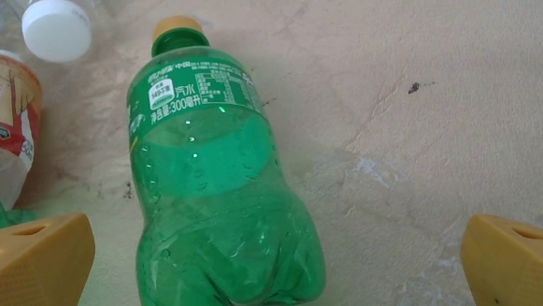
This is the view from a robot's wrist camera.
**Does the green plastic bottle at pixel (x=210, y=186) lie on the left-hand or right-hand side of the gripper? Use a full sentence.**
Compared with the jaws, the green plastic bottle at pixel (x=210, y=186) is off to the left.

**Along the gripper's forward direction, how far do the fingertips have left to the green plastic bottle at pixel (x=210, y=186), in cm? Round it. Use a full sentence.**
Projected onto the approach axis, the distance from the fingertips to the green plastic bottle at pixel (x=210, y=186) comes to 3 centimeters.

